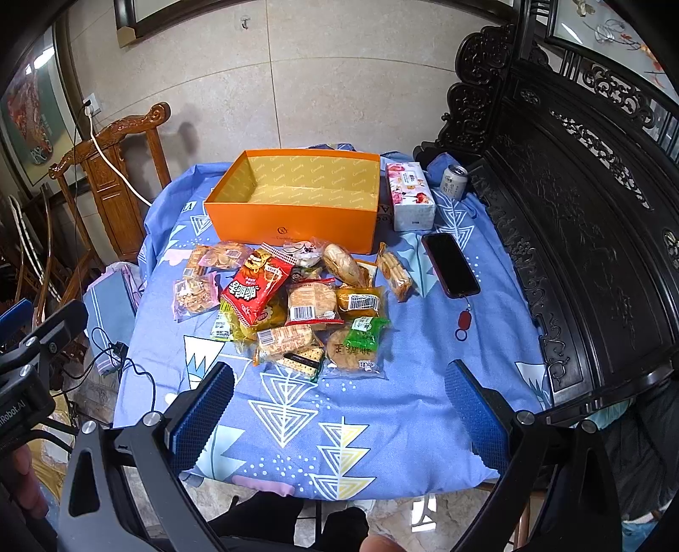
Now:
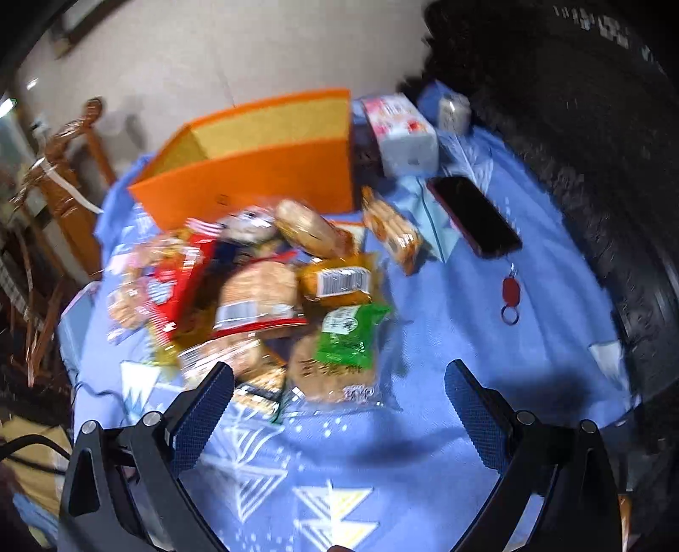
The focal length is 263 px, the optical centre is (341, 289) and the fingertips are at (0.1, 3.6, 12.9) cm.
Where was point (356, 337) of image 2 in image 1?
[370, 333]
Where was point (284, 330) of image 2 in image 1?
[324, 326]
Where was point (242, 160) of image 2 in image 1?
[303, 209]
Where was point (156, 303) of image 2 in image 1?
[239, 299]
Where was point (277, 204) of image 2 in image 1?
[326, 246]
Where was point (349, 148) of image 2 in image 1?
[376, 218]
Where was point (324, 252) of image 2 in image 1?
[352, 281]
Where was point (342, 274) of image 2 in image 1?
[363, 297]
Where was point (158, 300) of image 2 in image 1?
[240, 297]
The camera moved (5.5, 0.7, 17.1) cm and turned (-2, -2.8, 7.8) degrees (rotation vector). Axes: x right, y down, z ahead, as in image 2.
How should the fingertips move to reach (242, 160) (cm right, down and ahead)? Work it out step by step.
Match in image 1: (303, 209)
Lens distortion: too large to triangulate
Depth by eye ≈ 26.2 cm
Right of the camera ≈ -11.4 cm
Down from the camera ≈ -15.0 cm
Offset = (right, down, depth) - fingertips = (-11.4, -15.0, 26.2) - (0.1, 3.6, 12.9) = (-11.5, -18.6, 13.3) cm
Would closing now pinch that exact spot? no
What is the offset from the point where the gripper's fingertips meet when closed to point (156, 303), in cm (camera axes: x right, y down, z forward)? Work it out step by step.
Match in image 1: (239, 299)
Lens distortion: too large to triangulate
Depth by eye ≈ 21.6 cm
Right of the camera ≈ -18.6 cm
Down from the camera ≈ 1.4 cm
Offset = (right, down, depth) - fingertips = (-18.6, 1.4, 21.6) - (0.1, 3.6, 12.9) = (-18.7, -2.2, 8.7) cm
Would closing now pinch that exact spot? no
